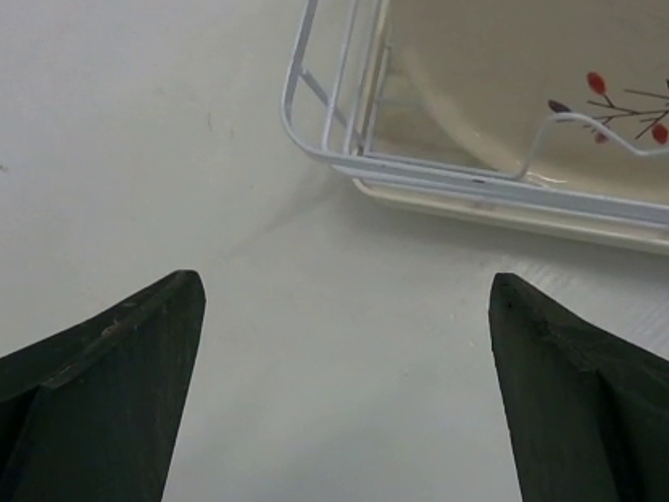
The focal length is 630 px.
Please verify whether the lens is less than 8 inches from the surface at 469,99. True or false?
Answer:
false
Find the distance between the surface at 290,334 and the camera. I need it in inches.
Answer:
13.7
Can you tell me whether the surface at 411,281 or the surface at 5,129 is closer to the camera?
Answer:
surface at 411,281
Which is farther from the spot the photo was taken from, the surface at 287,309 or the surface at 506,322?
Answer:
surface at 287,309
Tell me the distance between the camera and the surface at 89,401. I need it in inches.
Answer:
3.7
